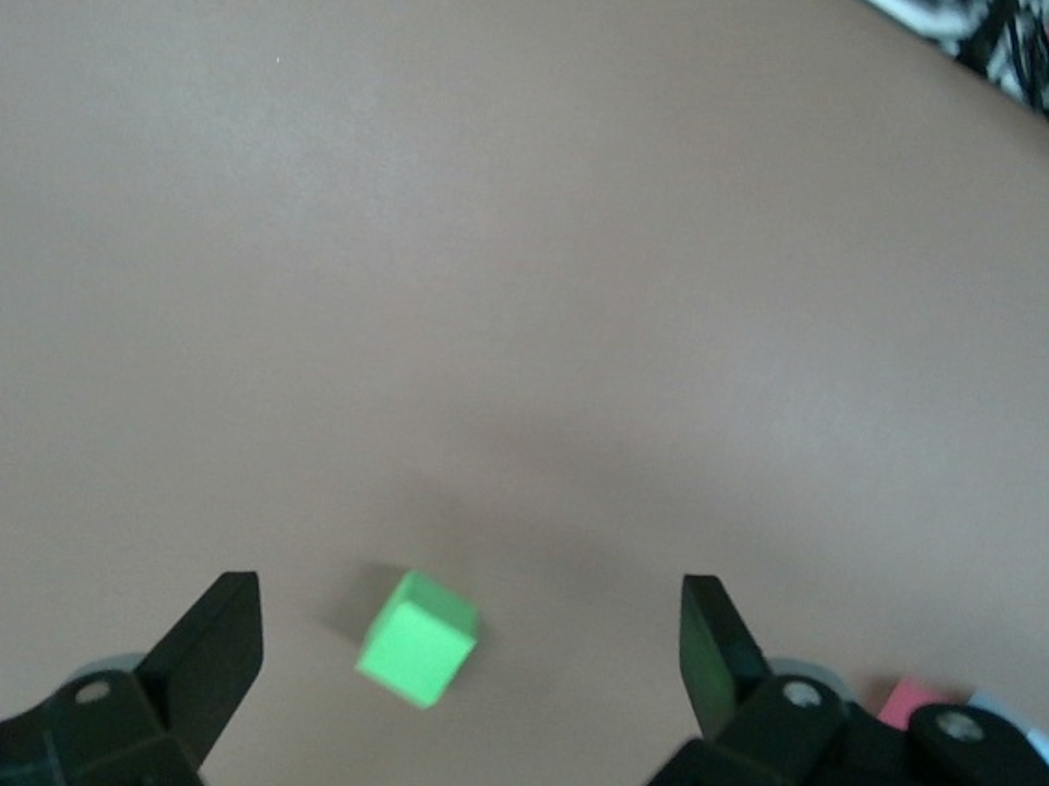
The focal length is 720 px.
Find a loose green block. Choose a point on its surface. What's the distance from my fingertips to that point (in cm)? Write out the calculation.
Where the fingertips would meet: at (470, 621), depth ≈ 16.4 cm
Loose green block: at (418, 637), depth ≈ 51.8 cm
Forward = object depth - fingertip depth = 51.8 - 16.4 = 35.4 cm
Right of the fingertips ≈ -6.0 cm
Down from the fingertips ≈ 14.6 cm
Straight-line distance = √(forward² + right² + down²) = √(35.4² + (-6.0)² + 14.6²) = 38.8 cm
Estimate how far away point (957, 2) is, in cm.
55.6
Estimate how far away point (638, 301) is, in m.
0.570
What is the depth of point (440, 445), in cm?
56.8
